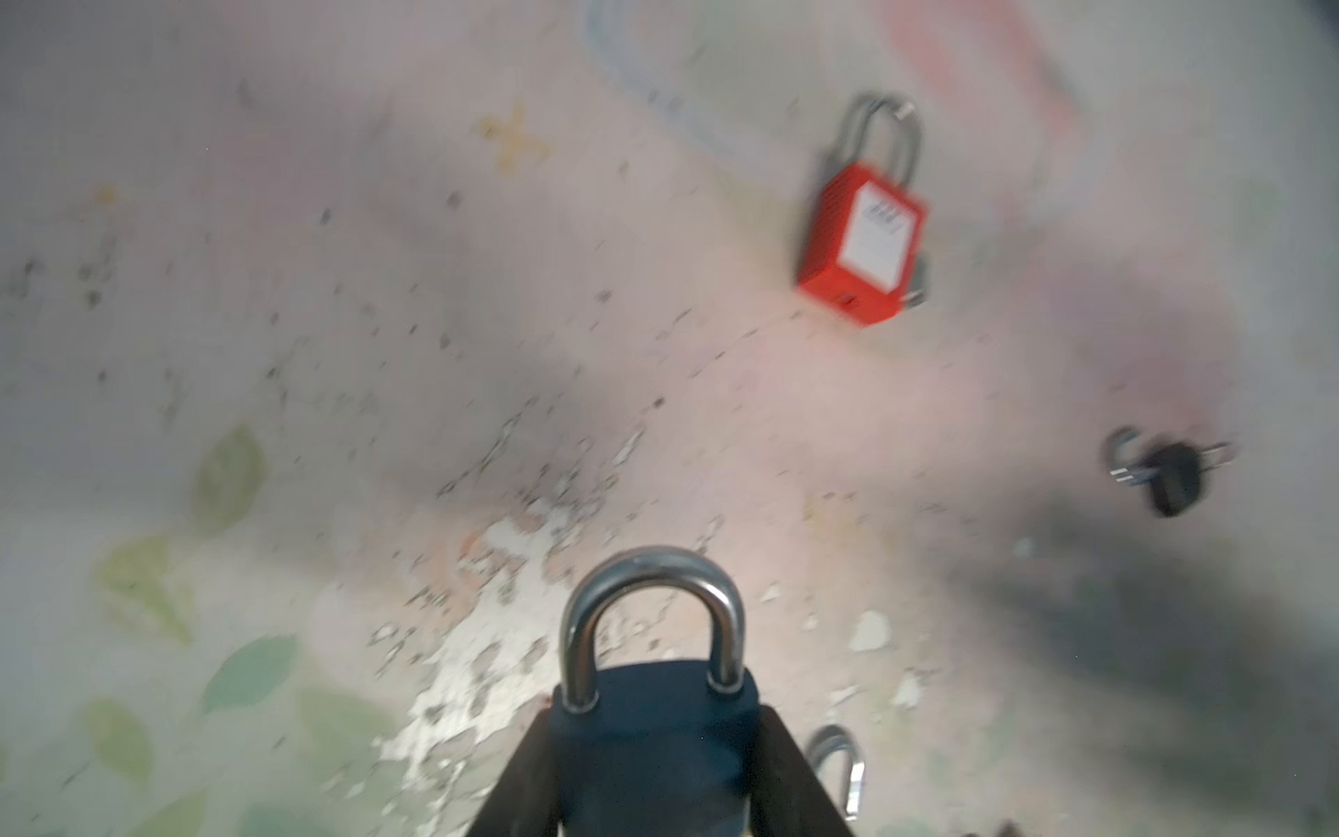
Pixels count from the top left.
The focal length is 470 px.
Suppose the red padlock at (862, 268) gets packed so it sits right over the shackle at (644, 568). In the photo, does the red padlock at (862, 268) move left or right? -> left
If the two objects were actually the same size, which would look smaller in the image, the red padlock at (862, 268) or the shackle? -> the red padlock
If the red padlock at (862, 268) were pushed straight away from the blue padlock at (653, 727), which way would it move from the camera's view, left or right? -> right
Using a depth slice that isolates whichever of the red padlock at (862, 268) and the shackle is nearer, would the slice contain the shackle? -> yes
